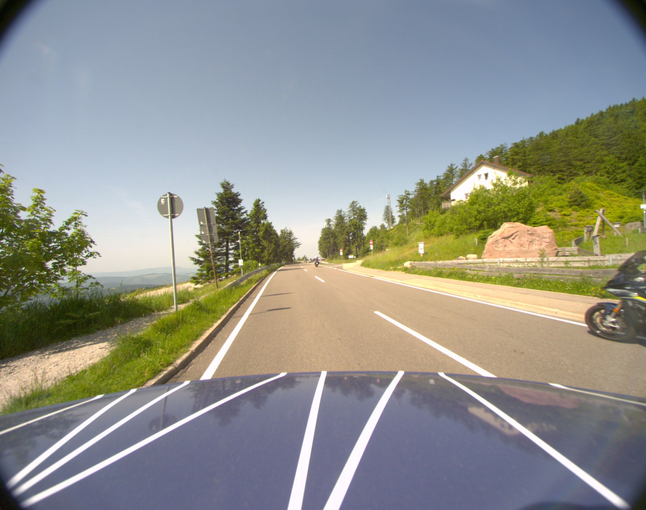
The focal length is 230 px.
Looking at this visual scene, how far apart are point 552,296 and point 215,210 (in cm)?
2849

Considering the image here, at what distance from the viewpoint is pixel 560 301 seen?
20.6 ft

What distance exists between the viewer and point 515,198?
19.0m

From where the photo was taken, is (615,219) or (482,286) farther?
(615,219)

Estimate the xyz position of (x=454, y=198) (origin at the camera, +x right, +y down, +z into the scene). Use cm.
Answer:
(2256, -967, 3914)

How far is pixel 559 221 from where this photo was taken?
2038 cm

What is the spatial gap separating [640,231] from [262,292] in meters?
30.0

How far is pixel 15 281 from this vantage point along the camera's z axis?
4810 millimetres

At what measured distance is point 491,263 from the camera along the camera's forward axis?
1205cm

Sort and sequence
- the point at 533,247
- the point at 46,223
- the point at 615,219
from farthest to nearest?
1. the point at 615,219
2. the point at 533,247
3. the point at 46,223

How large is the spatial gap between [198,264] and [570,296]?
2834 cm

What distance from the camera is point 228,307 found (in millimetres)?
7109

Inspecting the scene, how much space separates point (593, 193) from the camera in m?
30.3

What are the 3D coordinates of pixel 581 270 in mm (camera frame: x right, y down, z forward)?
(10415, 613, 9138)

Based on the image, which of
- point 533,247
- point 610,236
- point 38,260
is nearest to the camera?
point 38,260

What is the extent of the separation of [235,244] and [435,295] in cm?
2326

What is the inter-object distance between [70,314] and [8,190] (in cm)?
319

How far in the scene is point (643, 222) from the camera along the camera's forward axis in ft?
67.0

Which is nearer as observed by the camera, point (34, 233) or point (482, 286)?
point (34, 233)

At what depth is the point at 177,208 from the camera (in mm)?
5281

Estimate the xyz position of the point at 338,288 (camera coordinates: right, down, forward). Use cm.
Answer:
(75, 170, 1131)

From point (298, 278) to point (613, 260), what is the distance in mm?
16049

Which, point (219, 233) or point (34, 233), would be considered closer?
point (34, 233)
